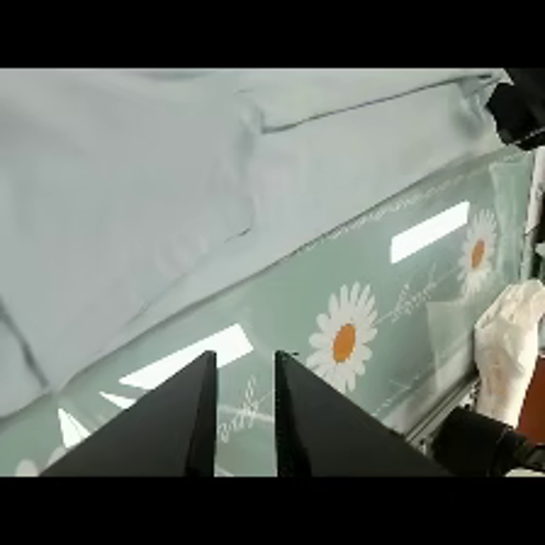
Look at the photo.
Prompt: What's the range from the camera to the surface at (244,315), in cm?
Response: Its depth is about 42.9 centimeters.

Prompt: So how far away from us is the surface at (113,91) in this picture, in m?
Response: 0.308 meters, roughly.

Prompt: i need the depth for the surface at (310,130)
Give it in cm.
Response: Looks like 43.8 centimeters.

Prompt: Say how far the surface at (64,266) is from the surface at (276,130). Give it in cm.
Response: Around 18.2 centimeters.

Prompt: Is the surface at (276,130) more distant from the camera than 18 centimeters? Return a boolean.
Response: True

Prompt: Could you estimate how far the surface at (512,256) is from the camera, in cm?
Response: That's 84.0 centimeters.

